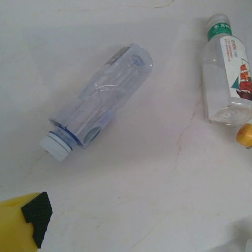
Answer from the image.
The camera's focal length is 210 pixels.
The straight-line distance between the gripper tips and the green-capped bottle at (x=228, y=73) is 0.24 m.
